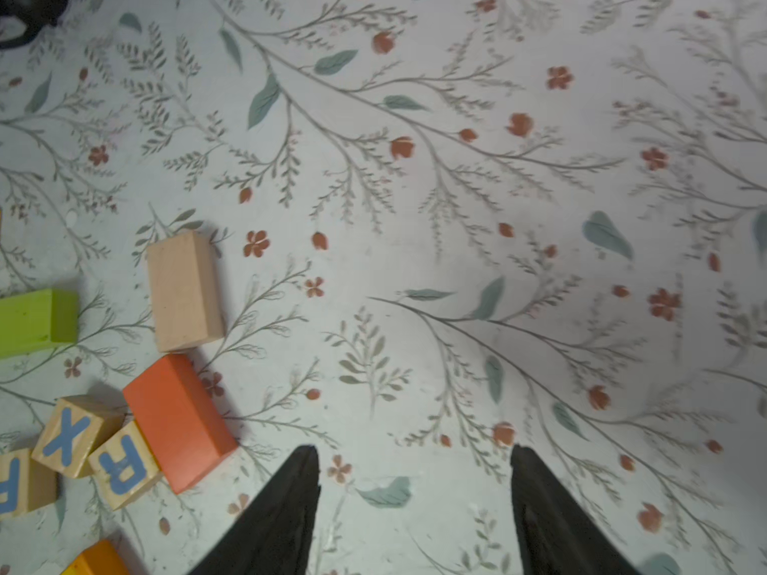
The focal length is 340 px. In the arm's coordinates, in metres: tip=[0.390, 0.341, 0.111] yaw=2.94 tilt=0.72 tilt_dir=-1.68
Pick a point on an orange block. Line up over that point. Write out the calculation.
Orange block: pixel (184, 429)
Where the gripper would land: (424, 419)
Gap right in the image: about -0.124 m
Gap up in the image: about -0.003 m
Image right, in the arm's axes = (cos(yaw), sin(yaw)) = (cos(2.94), sin(2.94)) = (-0.980, 0.200)
Image up, in the arm's axes = (-sin(yaw), cos(yaw)) = (-0.200, -0.980)
Move = gap right * image right + gap up * image up = -0.124 * (-0.980, 0.200) + (-0.003) * (-0.200, -0.980) = (0.122, -0.022) m
Goal = tip + move = (0.390, 0.341) + (0.122, -0.022) = (0.512, 0.319) m
Distance to move = sqrt(0.122^2 + (-0.022)^2) = 0.124 m
Lined up before moving (within 0.02 m)? 0.124 >= 0.02, so no
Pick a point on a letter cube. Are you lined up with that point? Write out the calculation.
Letter cube: pixel (127, 472)
Where the gripper would land: (424, 419)
Gap right in the image: about -0.153 m
Gap up in the image: about -0.022 m
Image right, in the arm's axes = (cos(yaw), sin(yaw)) = (cos(2.94), sin(2.94)) = (-0.980, 0.200)
Image up, in the arm's axes = (-sin(yaw), cos(yaw)) = (-0.200, -0.980)
Move = gap right * image right + gap up * image up = -0.153 * (-0.980, 0.200) + (-0.022) * (-0.200, -0.980) = (0.154, -0.009) m
Goal = tip + move = (0.390, 0.341) + (0.154, -0.009) = (0.544, 0.332) m
Distance to move = sqrt(0.154^2 + (-0.009)^2) = 0.154 m
Lined up (within 0.02 m)? 0.154 >= 0.02, so no
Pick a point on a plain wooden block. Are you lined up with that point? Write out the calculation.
Plain wooden block: pixel (184, 293)
Where the gripper would land: (424, 419)
Gap right in the image: about -0.134 m
Gap up in the image: about 0.065 m
Image right, in the arm's axes = (cos(yaw), sin(yaw)) = (cos(2.94), sin(2.94)) = (-0.980, 0.200)
Image up, in the arm's axes = (-sin(yaw), cos(yaw)) = (-0.200, -0.980)
Move = gap right * image right + gap up * image up = -0.134 * (-0.980, 0.200) + 0.065 * (-0.200, -0.980) = (0.118, -0.091) m
Goal = tip + move = (0.390, 0.341) + (0.118, -0.091) = (0.508, 0.250) m
Distance to move = sqrt(0.118^2 + (-0.091)^2) = 0.149 m
Lined up (within 0.02 m)? 0.149 >= 0.02, so no
